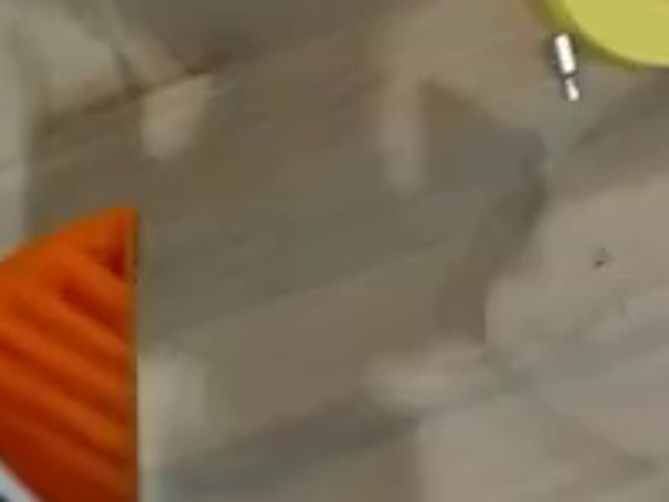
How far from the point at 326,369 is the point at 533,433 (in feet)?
0.275

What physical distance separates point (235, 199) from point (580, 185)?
133 mm

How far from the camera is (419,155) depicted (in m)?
0.483

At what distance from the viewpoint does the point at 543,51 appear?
1.608 ft

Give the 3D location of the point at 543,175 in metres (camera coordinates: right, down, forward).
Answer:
(0.078, -0.029, 0.491)

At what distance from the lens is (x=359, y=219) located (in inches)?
18.88

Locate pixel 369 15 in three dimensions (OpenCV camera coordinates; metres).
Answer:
(0.012, -0.091, 0.479)

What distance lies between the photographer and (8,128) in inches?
18.02

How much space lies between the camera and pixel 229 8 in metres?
0.471

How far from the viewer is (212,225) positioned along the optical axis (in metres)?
0.470

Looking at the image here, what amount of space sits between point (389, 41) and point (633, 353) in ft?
0.501

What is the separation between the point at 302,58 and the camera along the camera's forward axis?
0.476 metres

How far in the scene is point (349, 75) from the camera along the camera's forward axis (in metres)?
0.478

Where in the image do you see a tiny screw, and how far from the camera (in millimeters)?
(570, 61), 485 millimeters

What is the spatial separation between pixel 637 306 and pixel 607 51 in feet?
0.322
